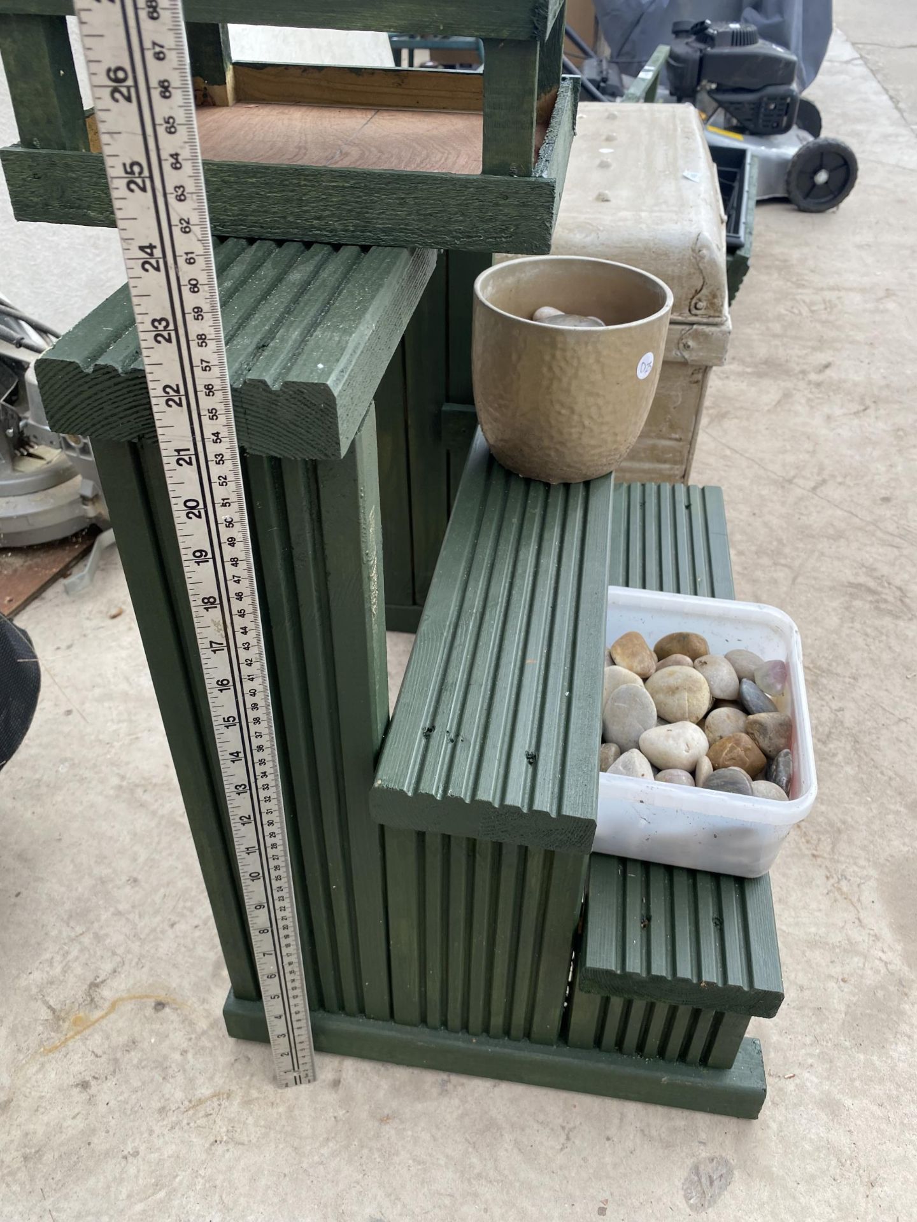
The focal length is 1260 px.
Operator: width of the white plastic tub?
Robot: ~5.4 inches
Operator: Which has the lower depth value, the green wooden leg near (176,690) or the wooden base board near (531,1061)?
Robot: the green wooden leg
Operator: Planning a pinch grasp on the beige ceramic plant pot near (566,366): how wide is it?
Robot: ~4.9 inches
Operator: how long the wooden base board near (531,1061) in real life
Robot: ~15.2 inches
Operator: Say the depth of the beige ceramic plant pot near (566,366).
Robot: ~31.5 inches
